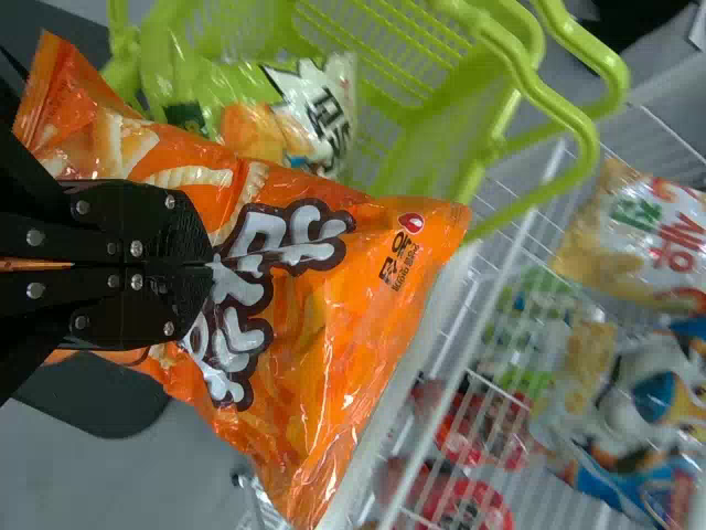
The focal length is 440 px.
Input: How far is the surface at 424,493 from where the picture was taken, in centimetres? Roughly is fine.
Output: Its depth is about 49 cm.
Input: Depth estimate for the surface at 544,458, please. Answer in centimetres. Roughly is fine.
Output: Maybe 50 cm.
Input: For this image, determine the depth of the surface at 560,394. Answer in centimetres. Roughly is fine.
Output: Looks like 48 cm.
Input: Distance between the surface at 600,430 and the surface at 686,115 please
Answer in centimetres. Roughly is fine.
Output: approx 191 cm
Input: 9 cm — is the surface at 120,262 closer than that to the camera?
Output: Nope
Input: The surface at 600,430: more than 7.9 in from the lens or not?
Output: Yep
